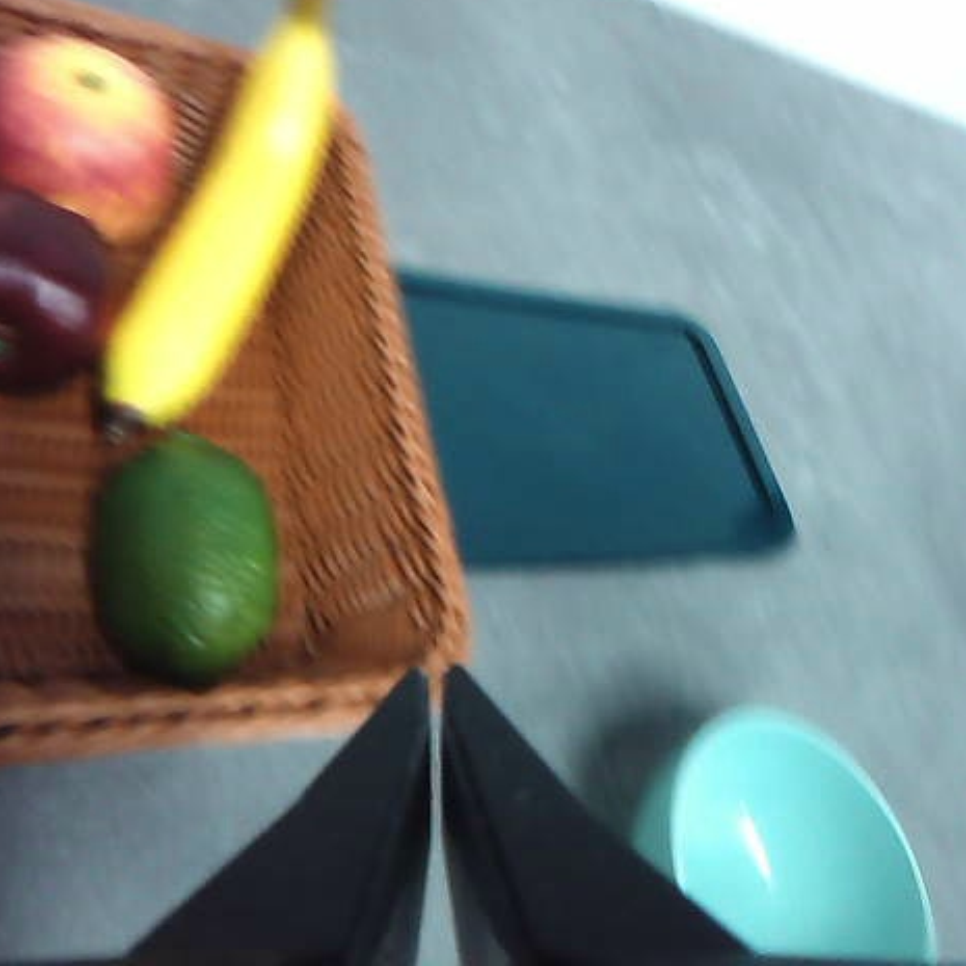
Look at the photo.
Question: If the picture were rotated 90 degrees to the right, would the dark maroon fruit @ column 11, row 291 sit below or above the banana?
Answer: above

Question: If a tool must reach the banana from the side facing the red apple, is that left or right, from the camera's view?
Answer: left

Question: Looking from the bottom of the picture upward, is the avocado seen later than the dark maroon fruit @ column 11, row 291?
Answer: no

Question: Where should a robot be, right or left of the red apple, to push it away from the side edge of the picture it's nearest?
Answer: left

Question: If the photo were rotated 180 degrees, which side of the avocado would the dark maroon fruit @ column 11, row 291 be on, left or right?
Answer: right

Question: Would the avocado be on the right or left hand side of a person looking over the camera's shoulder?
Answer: left

